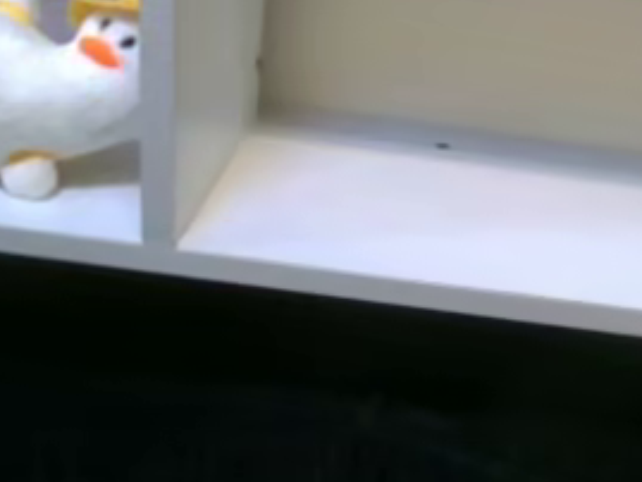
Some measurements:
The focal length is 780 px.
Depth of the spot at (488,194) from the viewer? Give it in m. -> Roughly 0.400 m
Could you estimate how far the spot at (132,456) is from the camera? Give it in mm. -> Roughly 333 mm
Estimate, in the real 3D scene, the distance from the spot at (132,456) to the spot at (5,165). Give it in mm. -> Roughly 132 mm
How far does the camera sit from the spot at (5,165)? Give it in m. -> Roughly 0.338 m
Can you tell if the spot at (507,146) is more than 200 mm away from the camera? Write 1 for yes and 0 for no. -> 1
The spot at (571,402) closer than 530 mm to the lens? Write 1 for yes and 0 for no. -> 1
